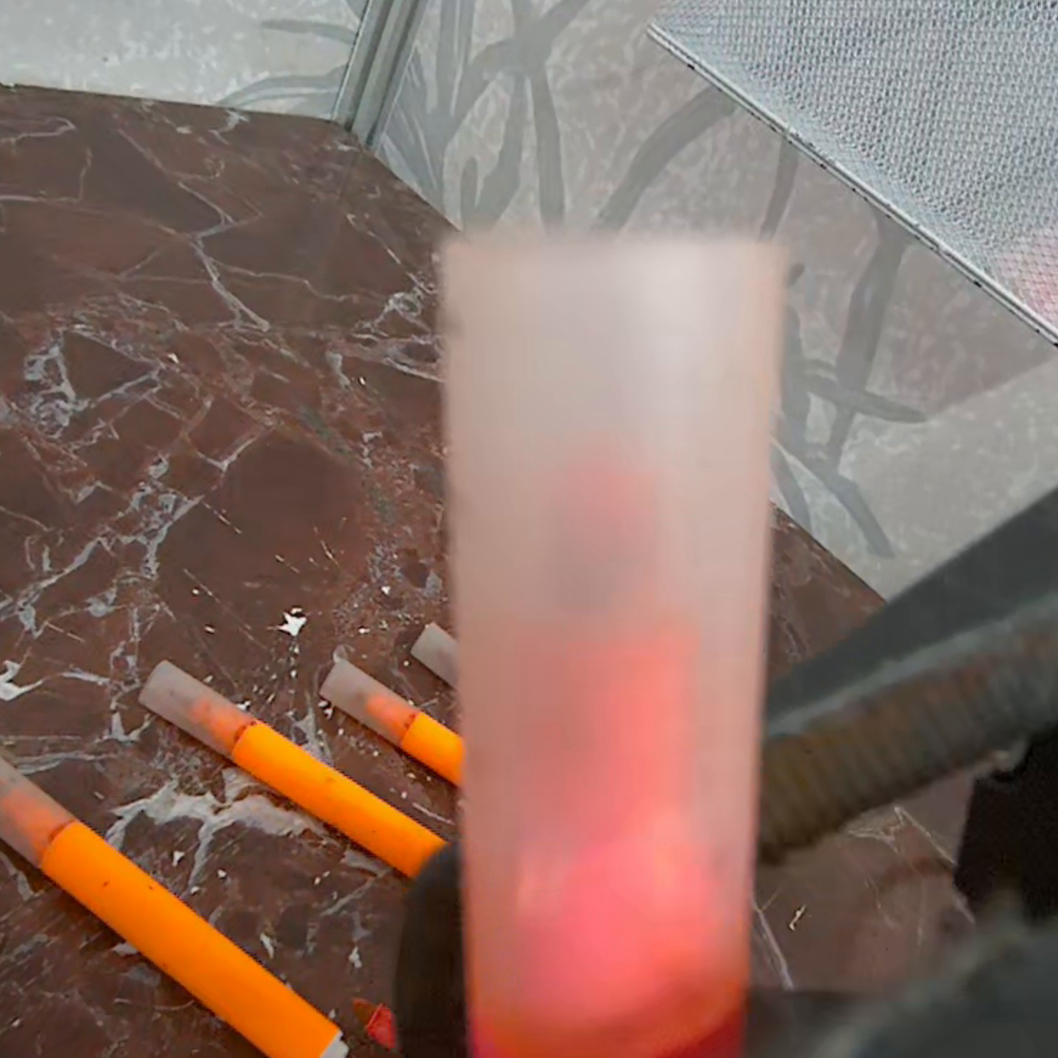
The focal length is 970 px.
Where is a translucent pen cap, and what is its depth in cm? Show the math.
Position in the image: (173, 693)
Opposite edges: (149, 678), (240, 737)
Size in pixels = sqrt((240 - 149)^2 + (737 - 678)^2) = 108 px
Physical size ≈ 3.5 cm
Distance = focal length * physical size / size in pixels = 970 * 3.5 / 108 = 31.4 cm
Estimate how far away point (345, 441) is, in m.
0.494
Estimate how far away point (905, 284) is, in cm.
69.6
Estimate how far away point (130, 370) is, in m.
0.446
